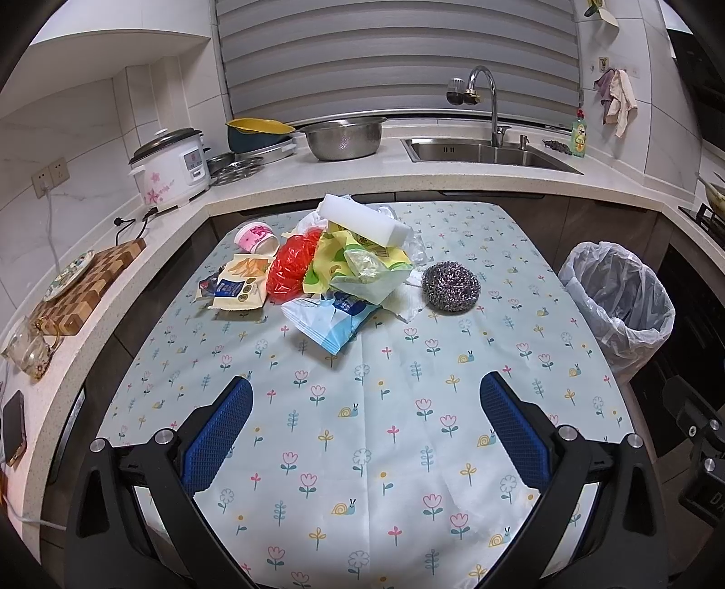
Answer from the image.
As seen in the photo, which lies farther from the camera: the point at (x=485, y=101) or the point at (x=357, y=433)? The point at (x=485, y=101)
Which is closer: the point at (x=556, y=487), the point at (x=374, y=494)? The point at (x=556, y=487)
So how far is the point at (x=556, y=487) from the point at (x=374, y=494) (centimeters)? Roughly is fine. Spell it out. Nineteen centimetres
Please report the distance between the lens and the point at (x=329, y=65). Measure in centimeters. Roughly is fine. Spell it out. Eighty-six centimetres
